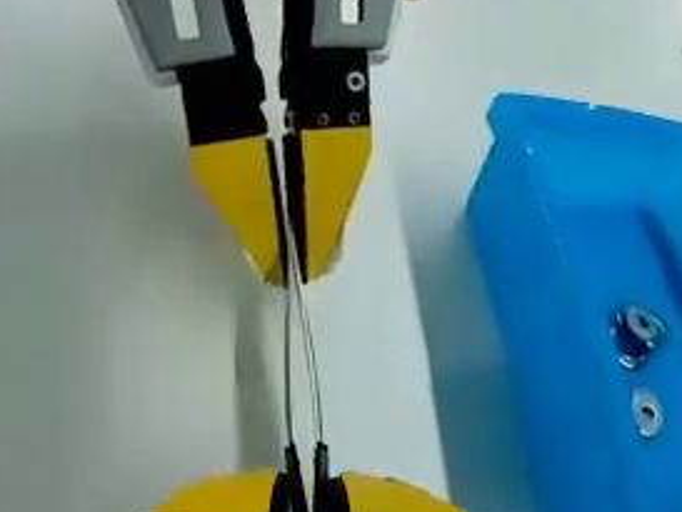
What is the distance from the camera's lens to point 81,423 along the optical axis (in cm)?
13.6

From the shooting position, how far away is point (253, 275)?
0.18 metres

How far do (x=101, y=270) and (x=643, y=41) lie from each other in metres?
0.43

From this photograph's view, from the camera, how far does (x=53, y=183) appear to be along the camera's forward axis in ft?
0.60

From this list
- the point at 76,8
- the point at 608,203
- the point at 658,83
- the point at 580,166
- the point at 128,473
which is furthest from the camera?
the point at 658,83

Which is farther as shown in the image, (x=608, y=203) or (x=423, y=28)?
(x=423, y=28)

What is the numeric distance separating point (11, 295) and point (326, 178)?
11.4 centimetres

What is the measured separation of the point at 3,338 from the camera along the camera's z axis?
14.5 centimetres

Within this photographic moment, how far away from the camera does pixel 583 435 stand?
12.5 cm

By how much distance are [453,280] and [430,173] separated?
2.10 inches

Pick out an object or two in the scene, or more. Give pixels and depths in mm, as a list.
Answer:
- tweezers (303, 350): 163 mm

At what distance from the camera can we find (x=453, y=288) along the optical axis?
186mm

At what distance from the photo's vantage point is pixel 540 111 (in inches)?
6.85

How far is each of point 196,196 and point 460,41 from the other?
194mm

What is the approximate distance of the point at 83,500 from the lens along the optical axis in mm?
123

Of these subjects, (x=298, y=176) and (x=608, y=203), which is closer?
(x=298, y=176)

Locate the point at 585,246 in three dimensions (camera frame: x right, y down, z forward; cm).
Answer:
(10.4, -0.4, 20.8)

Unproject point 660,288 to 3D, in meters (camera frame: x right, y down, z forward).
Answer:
(0.140, 0.015, 0.201)
